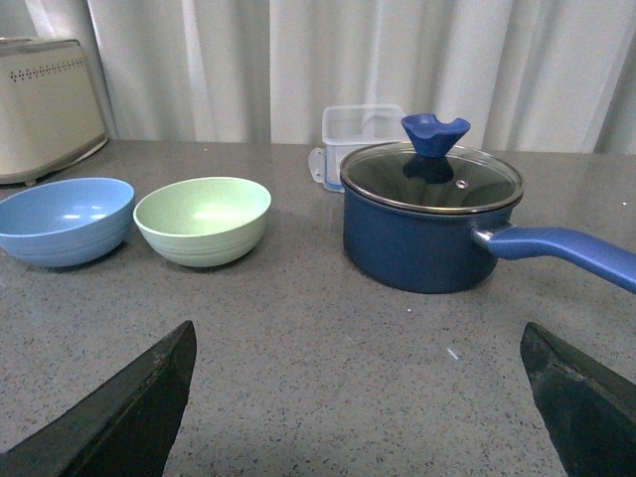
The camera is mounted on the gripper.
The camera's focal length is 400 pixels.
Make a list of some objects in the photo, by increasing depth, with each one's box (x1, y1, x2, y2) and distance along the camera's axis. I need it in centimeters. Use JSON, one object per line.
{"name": "blue pot with lid", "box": [341, 114, 636, 293], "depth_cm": 31.3}
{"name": "light blue bowl", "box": [0, 178, 134, 267], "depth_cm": 43.8}
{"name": "light green bowl", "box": [133, 177, 271, 267], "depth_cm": 45.3}
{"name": "beige toaster", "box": [0, 38, 107, 184], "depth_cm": 60.3}
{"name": "white curtain", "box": [0, 0, 636, 154], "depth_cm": 65.5}
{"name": "clear plastic container", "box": [308, 104, 408, 192], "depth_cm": 73.1}

